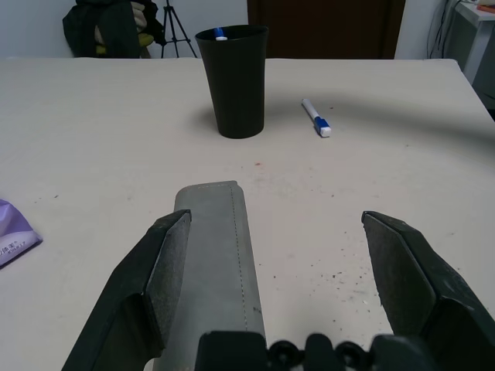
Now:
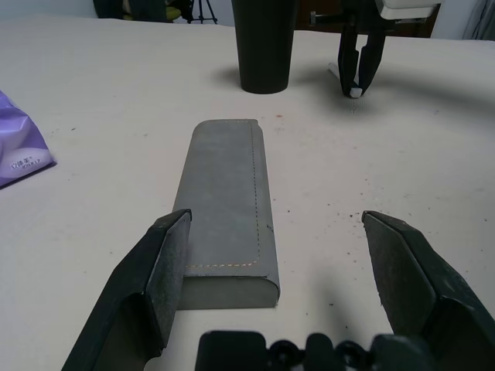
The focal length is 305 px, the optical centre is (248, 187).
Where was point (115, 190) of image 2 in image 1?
[104, 268]
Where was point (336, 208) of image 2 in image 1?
[320, 268]
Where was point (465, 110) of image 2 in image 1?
[434, 140]
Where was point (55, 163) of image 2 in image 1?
[40, 241]
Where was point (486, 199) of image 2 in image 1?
[458, 243]
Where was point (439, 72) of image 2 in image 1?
[407, 97]
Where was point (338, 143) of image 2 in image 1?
[316, 191]
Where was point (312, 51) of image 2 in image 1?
[284, 82]
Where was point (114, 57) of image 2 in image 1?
[90, 105]
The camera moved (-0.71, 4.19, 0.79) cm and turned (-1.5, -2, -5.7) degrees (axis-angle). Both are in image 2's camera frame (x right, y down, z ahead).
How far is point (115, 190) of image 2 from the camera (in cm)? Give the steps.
Match in image 1: (104, 268)
Lens distortion: small
With the camera's turn undone = (104, 268) rotated by (1.5, 2, 5.7) degrees = (111, 244)
Shift in y = 244 - 190 = 54 px
Pixels from centre = 244 - 187 = 57 px
Depth = (focal length * move down - pixels from centre * move ahead) / shift = (305 * 4.19 - 57 * 0.79) / 54 = (1277.95 - 45.03) / 54 = 1232.92 / 54 = 22.8 cm
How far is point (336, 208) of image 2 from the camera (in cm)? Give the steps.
Match in image 1: (320, 268)
Lens distortion: small
With the camera's turn undone = (320, 268) rotated by (1.5, 2, 5.7) degrees = (323, 267)
Shift in y = 267 - 208 = 59 px
Pixels from centre = 267 - 187 = 80 px
Depth = (focal length * move down - pixels from centre * move ahead) / shift = (305 * 4.19 - 80 * 0.79) / 59 = (1277.95 - 63.2) / 59 = 1214.75 / 59 = 20.6 cm
